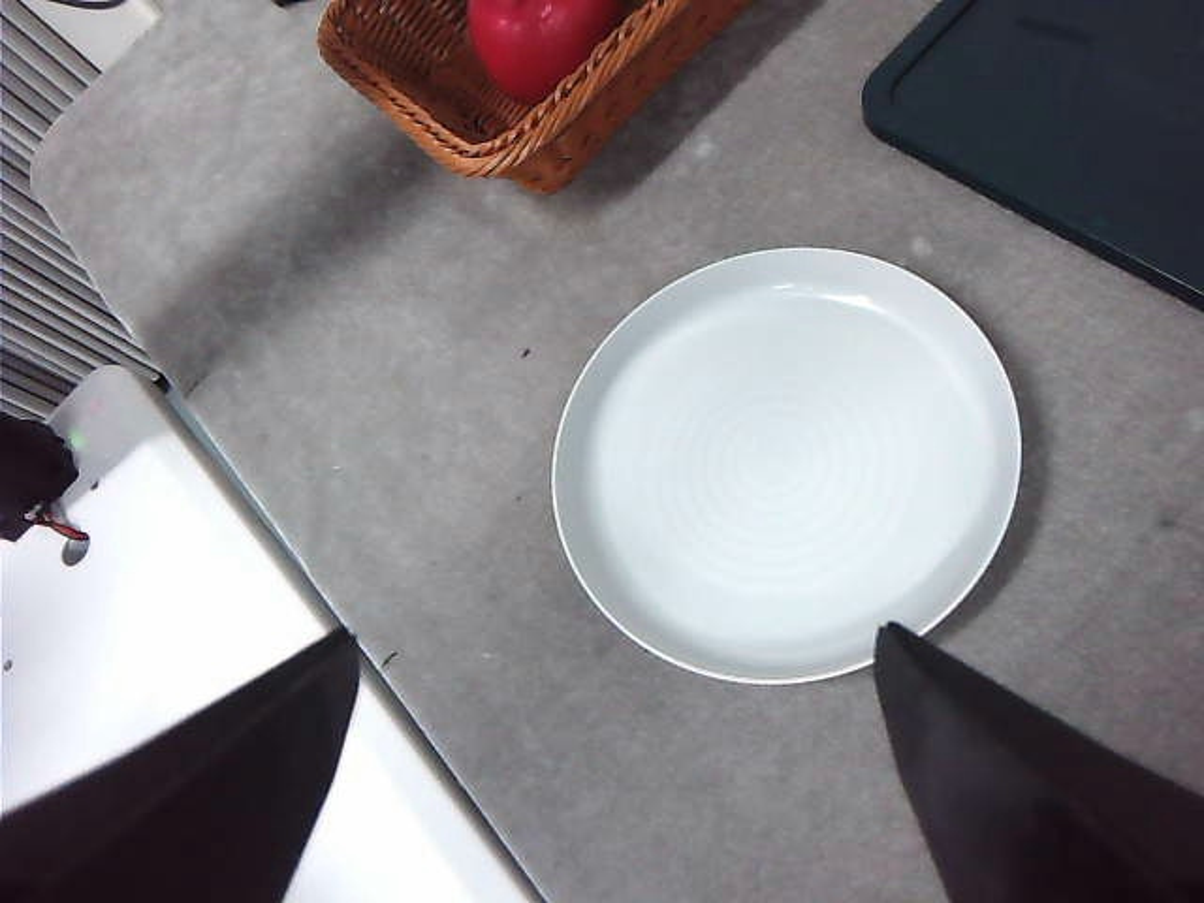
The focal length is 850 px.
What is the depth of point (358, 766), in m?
0.371
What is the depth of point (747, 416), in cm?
36.2
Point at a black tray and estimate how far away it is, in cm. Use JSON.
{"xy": [1060, 104], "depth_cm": 36.4}
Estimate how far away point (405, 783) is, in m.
0.360
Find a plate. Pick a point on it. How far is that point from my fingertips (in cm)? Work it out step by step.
Where the fingertips would meet: pixel (623, 652), depth ≈ 12.3 cm
Plate: pixel (787, 452), depth ≈ 35.1 cm
Ahead = object depth - fingertip depth = 35.1 - 12.3 = 22.8 cm
Right of the fingertips ≈ 7.0 cm
Down from the fingertips ≈ -2.8 cm
Distance = √(ahead² + right² + down²) = √(22.8² + 7.0² + (-2.8)²) = 24.0 cm
